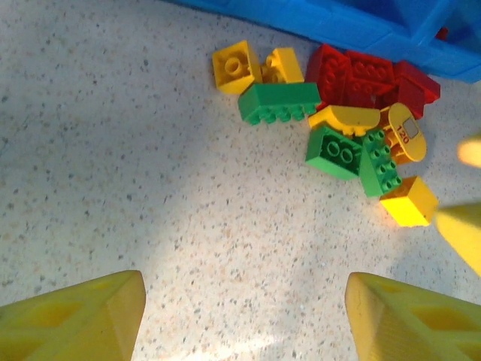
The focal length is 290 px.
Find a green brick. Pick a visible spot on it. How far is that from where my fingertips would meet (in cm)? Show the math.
Where the fingertips would meet: pixel (244, 287), depth ≈ 9.3 cm
Green brick: pixel (267, 103), depth ≈ 22.6 cm
Ahead = object depth - fingertip depth = 22.6 - 9.3 = 13.3 cm
Right of the fingertips ≈ 2.0 cm
Down from the fingertips ≈ -9.3 cm
Straight-line distance = √(ahead² + right² + down²) = √(13.3² + 2.0² + (-9.3)²) = 16.4 cm
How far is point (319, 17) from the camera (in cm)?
24.9
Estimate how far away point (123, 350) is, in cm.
7.9
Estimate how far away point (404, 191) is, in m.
0.281
